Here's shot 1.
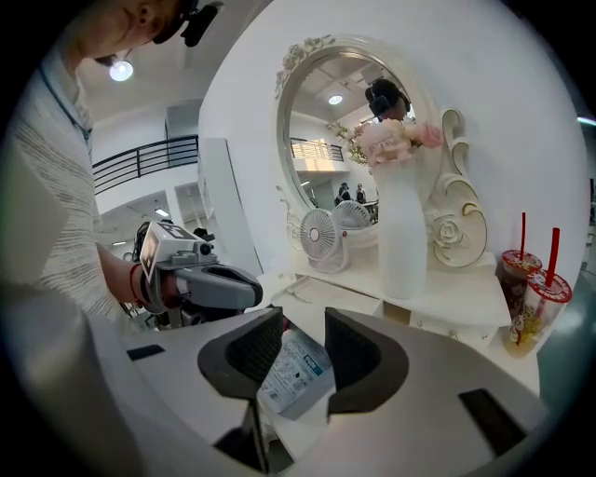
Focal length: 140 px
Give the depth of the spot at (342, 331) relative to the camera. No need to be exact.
roughly 8 cm
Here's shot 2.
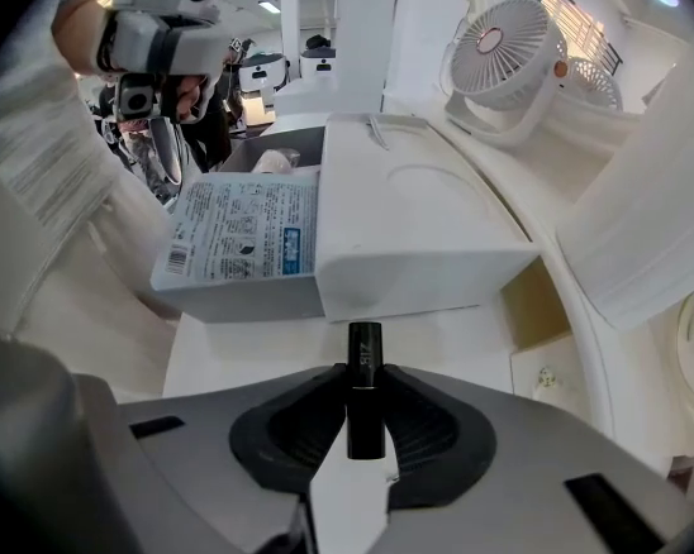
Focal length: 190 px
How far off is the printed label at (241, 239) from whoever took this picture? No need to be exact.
roughly 14 cm
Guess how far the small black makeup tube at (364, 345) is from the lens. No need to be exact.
roughly 11 cm
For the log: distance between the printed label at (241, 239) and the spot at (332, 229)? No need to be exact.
roughly 9 cm
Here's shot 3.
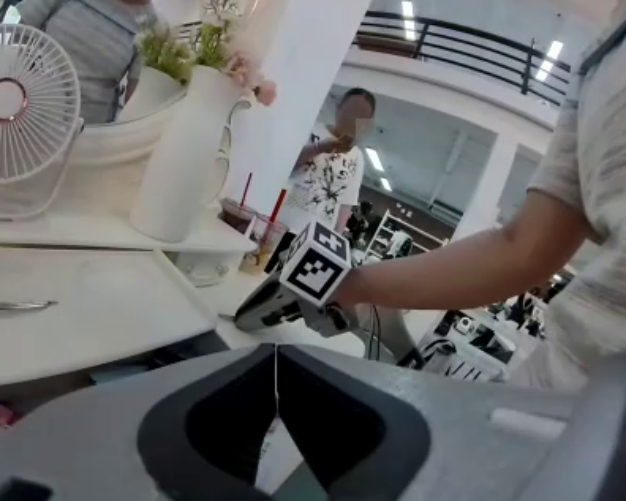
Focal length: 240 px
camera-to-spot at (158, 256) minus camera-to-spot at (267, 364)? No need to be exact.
roughly 17 cm
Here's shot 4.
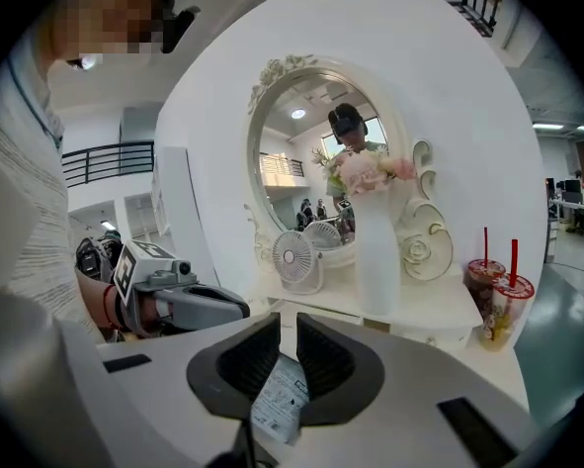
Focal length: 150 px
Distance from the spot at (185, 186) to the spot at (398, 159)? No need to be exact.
roughly 138 cm
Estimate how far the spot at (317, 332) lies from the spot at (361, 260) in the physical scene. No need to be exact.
roughly 23 cm
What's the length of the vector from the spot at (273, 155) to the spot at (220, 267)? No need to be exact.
roughly 90 cm
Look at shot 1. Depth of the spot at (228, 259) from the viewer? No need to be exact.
roughly 117 cm
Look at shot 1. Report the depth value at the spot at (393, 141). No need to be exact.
roughly 15 cm
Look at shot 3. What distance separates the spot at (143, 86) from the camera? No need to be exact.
roughly 30 cm
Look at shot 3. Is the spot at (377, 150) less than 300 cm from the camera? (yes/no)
no
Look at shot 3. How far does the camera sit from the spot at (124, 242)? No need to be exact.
roughly 23 cm
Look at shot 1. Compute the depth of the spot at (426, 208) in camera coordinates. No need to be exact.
roughly 23 cm
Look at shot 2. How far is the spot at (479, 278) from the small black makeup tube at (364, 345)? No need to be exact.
roughly 9 cm
